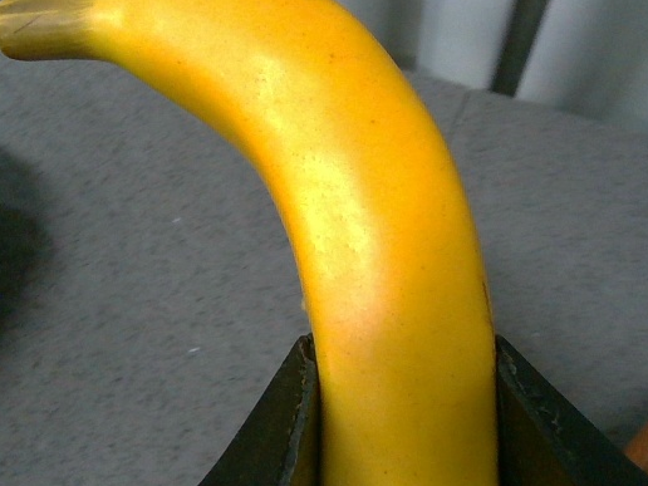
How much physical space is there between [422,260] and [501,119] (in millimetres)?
331

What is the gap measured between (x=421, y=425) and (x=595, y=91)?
1.321 ft

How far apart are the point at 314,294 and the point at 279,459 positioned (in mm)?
27

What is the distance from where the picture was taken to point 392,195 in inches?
3.19

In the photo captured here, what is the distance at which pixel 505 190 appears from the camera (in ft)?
1.12

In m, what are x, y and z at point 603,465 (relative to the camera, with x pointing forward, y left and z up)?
(0.064, -0.036, -0.029)

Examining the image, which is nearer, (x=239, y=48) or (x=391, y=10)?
(x=239, y=48)

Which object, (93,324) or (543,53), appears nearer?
(93,324)

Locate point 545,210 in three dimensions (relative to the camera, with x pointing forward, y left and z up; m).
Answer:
(0.332, -0.150, 0.022)

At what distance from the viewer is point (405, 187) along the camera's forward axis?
8.2 cm

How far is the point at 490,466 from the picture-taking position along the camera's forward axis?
82mm

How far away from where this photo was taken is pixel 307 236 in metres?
0.09

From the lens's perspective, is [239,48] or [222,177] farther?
[222,177]

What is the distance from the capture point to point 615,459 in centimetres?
6.4

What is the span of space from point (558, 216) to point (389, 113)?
28.4 centimetres

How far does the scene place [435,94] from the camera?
389 mm

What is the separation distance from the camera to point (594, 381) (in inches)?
10.63

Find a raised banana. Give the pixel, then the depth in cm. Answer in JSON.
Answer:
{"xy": [366, 243], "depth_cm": 8.0}
